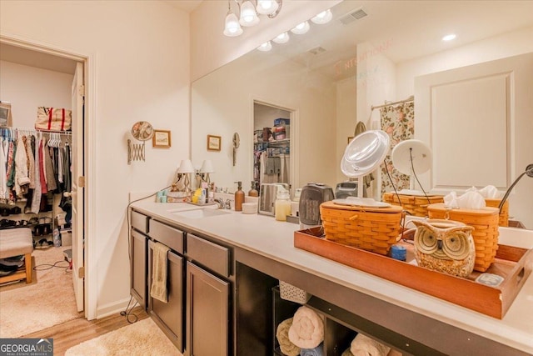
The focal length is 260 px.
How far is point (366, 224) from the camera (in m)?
0.879
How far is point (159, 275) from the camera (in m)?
1.749
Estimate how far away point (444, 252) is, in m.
0.683
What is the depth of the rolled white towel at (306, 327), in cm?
104.8
